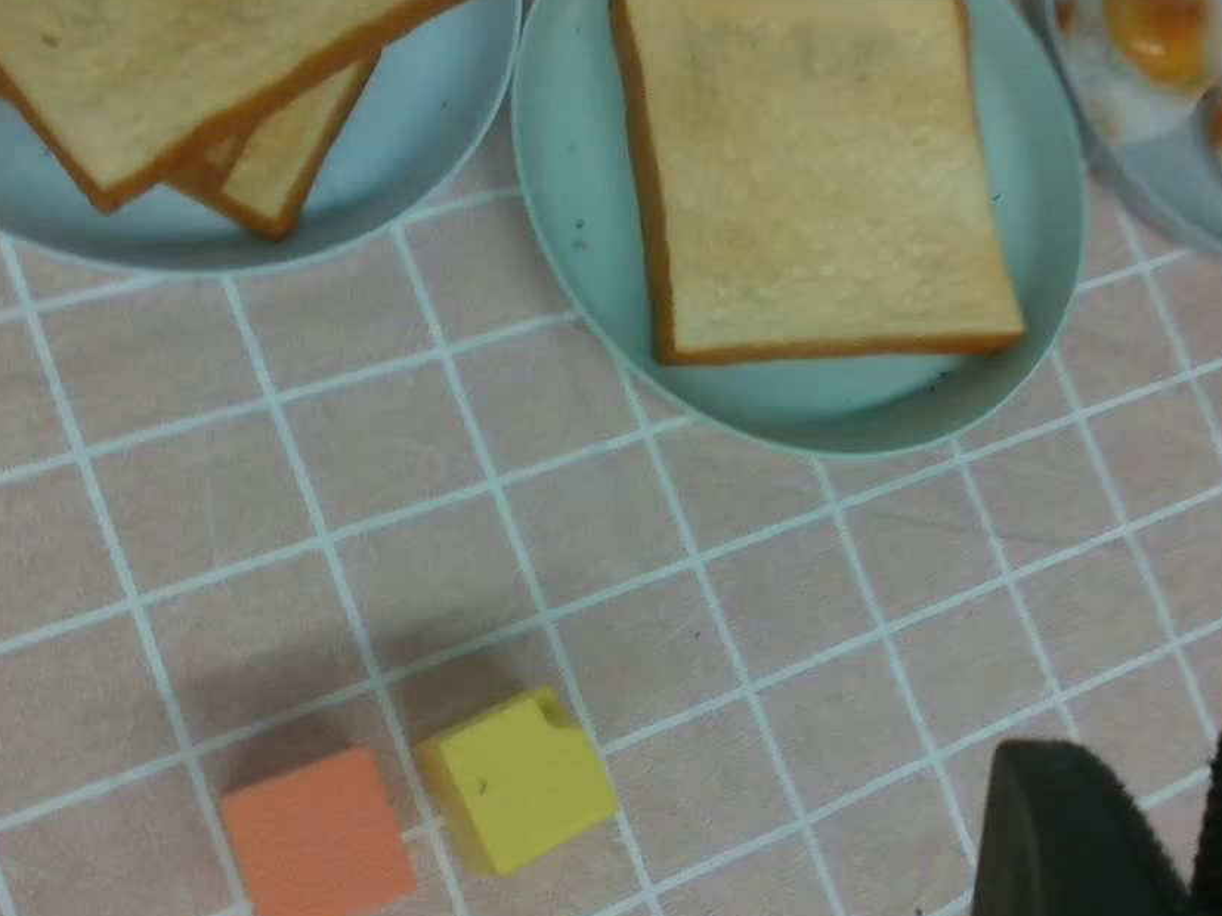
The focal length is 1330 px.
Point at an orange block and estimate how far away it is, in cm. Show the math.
Location: (311, 819)
Endpoints: (241, 874), (396, 817)
Apparent size = sqrt((396 - 241)^2 + (874 - 817)^2) = 165 px
Real size: about 3.7 cm
Distance = focal length * real size / apparent size = 1330 * 3.7 / 165 = 29.8 cm
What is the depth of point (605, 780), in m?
0.344
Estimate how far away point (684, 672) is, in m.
0.403
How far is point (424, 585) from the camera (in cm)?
38.2
